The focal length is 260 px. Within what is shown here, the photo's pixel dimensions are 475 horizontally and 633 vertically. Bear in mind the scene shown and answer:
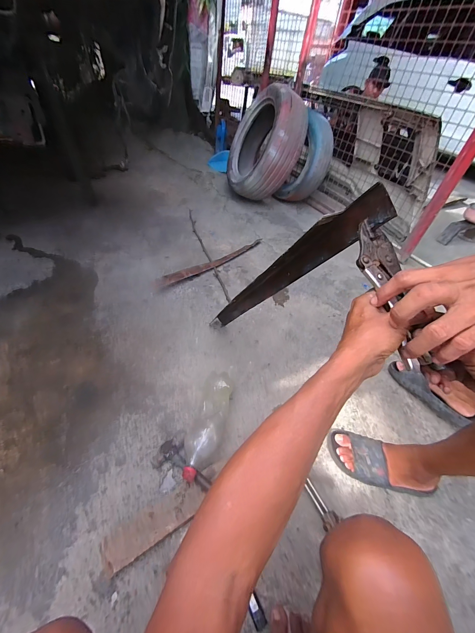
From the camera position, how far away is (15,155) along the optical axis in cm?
125.9

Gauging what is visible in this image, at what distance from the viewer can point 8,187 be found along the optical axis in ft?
4.156

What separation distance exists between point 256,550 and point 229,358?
27.91 inches

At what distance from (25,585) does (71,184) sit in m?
1.681

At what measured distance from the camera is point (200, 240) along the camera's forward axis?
57.82 inches

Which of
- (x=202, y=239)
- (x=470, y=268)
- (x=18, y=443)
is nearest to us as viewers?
(x=470, y=268)

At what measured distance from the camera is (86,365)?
848mm

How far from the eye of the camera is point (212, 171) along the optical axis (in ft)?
7.477

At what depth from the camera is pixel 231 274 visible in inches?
50.33

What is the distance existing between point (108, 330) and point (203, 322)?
1.151 feet

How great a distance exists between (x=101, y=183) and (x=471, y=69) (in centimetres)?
213.6

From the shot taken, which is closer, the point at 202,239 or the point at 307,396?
the point at 307,396

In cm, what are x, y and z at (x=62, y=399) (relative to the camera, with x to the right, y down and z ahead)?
(-50.8, 24.2, 75.9)

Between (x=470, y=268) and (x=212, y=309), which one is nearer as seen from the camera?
(x=470, y=268)

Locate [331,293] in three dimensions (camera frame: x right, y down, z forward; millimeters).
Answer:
(448, -109, 1253)

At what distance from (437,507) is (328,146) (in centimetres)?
182.1

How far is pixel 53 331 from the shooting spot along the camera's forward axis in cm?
91.8

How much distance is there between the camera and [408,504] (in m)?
0.658

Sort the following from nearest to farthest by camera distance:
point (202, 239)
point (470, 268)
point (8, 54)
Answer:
point (470, 268)
point (8, 54)
point (202, 239)

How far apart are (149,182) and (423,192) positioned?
1.819 meters

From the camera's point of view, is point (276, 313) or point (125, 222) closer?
point (276, 313)

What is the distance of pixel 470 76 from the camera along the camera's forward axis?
3.517ft

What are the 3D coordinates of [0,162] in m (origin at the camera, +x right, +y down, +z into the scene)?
(-1.105, -0.720, 1.220)
